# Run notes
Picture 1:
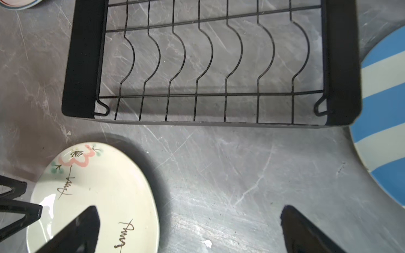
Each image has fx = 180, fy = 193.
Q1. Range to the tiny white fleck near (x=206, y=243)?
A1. 23.5 cm

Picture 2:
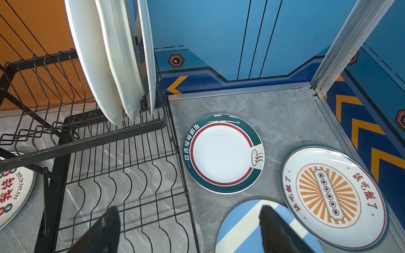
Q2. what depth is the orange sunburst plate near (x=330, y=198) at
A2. 43.0 cm

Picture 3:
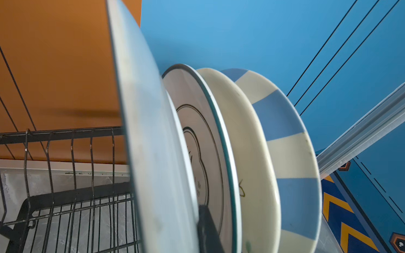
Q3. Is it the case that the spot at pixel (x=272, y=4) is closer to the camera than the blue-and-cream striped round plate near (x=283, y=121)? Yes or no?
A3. no

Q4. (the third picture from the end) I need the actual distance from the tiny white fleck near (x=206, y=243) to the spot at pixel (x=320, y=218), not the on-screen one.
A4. 13.0 cm

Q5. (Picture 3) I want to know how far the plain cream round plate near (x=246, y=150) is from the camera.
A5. 12.2 cm

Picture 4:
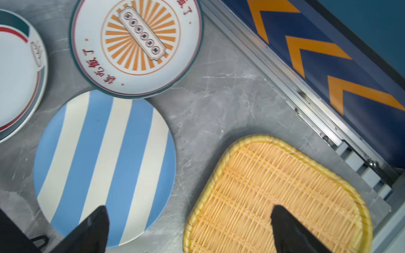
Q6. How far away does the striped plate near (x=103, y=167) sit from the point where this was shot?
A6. 25.8 cm

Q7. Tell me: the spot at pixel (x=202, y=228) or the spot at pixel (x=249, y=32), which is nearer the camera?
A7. the spot at pixel (x=202, y=228)

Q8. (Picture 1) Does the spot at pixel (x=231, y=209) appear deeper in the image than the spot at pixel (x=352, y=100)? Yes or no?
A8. yes

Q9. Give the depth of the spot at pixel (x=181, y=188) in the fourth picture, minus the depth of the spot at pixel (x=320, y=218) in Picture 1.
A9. 4.8 cm

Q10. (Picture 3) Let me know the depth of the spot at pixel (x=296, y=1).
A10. 27.5 cm

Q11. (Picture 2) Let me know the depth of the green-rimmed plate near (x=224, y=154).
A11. 48.1 cm

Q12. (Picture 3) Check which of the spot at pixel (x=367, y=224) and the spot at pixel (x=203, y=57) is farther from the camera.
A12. the spot at pixel (x=367, y=224)

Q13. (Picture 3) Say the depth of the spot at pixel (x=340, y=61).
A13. 37.1 cm

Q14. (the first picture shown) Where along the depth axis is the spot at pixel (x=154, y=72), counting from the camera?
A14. 25.1 cm

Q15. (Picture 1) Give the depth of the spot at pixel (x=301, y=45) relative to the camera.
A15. 22.3 cm

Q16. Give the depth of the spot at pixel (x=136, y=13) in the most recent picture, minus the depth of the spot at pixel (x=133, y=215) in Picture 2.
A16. -14.6 cm

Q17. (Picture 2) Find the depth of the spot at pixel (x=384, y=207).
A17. 40.7 cm

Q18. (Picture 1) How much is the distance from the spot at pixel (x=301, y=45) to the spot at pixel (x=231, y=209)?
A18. 20.2 cm

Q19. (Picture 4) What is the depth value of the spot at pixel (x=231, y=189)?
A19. 24.2 cm

